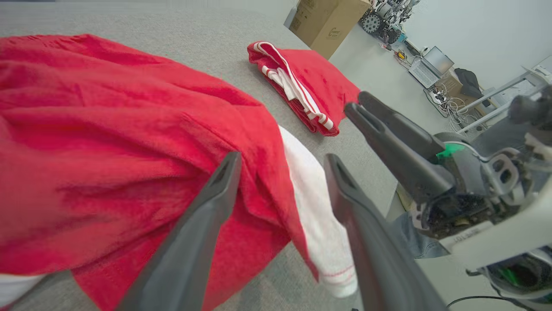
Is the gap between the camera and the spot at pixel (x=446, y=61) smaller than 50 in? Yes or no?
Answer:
no
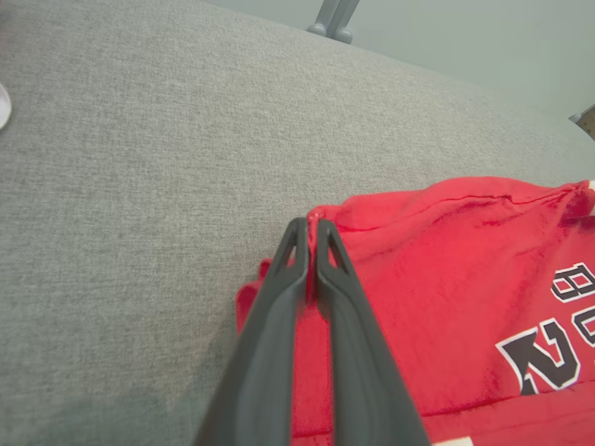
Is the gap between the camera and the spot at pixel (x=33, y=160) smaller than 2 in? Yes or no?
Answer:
no
